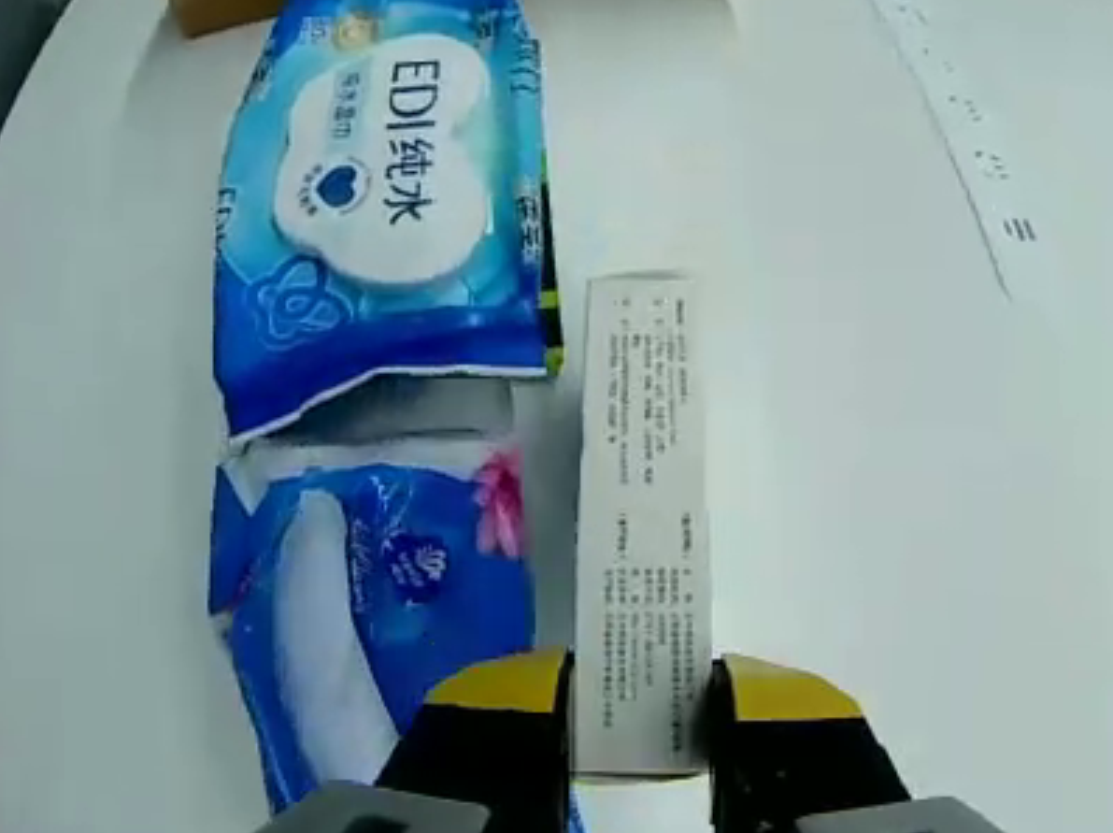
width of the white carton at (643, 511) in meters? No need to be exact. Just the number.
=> 0.03
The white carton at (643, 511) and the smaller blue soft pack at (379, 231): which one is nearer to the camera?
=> white carton
